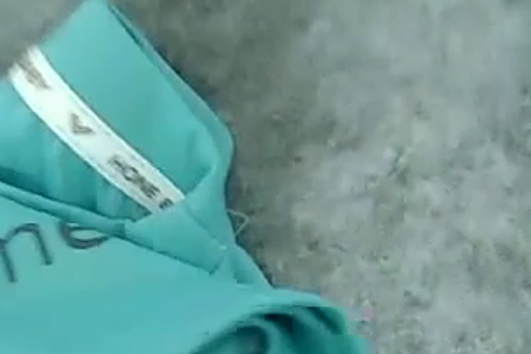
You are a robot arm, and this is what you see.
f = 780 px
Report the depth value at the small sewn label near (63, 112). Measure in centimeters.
17.8 centimeters
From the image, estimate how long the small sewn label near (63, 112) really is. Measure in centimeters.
4.7 centimeters
